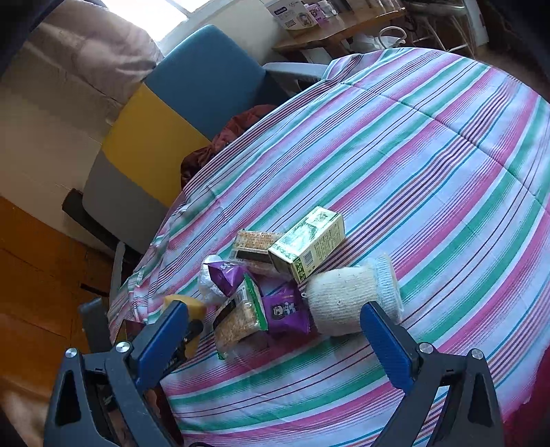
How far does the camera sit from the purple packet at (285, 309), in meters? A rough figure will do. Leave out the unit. 0.18
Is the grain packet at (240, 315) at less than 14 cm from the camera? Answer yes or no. No.
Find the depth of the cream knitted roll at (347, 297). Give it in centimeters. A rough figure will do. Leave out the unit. 14
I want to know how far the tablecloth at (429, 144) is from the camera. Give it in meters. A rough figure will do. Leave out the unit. 0.18
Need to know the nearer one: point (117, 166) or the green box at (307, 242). green box at (307, 242)
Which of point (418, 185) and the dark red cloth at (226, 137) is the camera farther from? dark red cloth at (226, 137)
